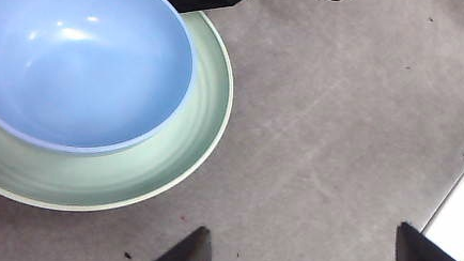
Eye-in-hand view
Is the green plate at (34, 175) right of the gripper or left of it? Going by the photo, left.
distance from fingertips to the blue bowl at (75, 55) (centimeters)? Around 30.2 centimeters to the blue bowl at (75, 55).
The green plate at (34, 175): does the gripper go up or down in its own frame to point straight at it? Go down.
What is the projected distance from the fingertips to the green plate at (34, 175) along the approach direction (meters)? 0.177 meters in the pointing direction.
